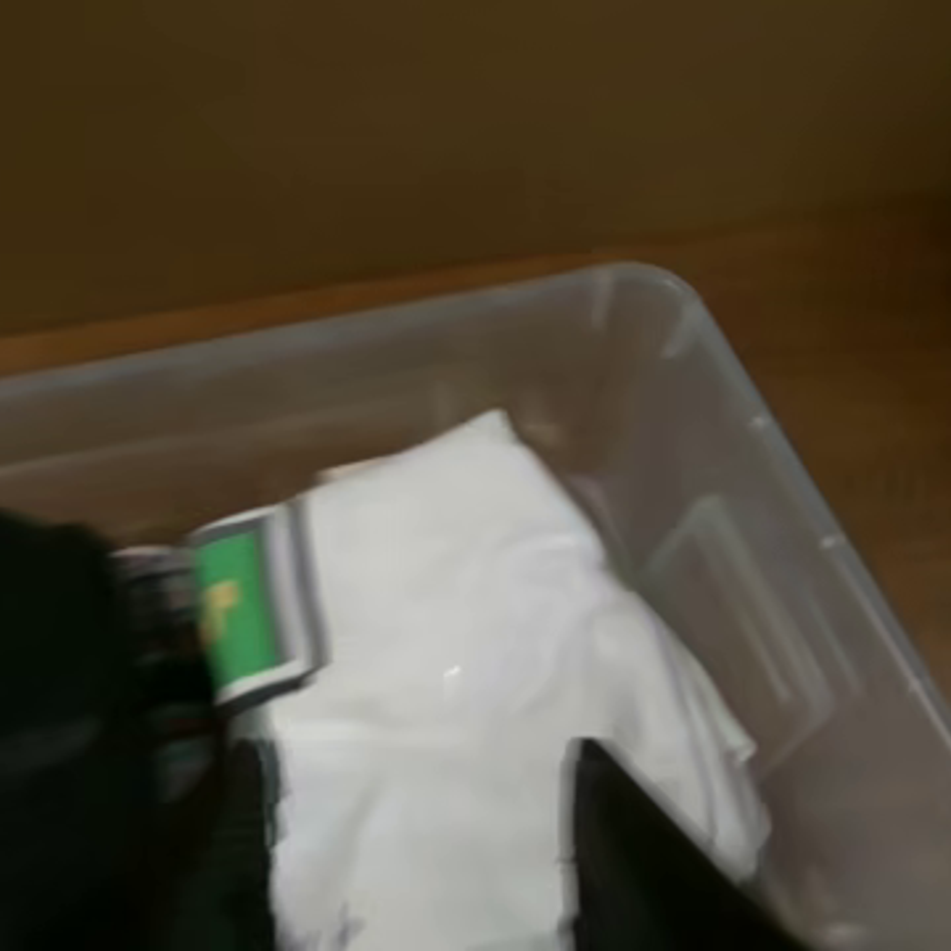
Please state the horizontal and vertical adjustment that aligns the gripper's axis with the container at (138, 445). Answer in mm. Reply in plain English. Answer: You'd move 115 mm to the left and 68 mm down.
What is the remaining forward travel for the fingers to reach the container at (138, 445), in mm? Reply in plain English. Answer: 244 mm along the approach axis.
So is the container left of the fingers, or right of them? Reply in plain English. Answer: The answer is left.
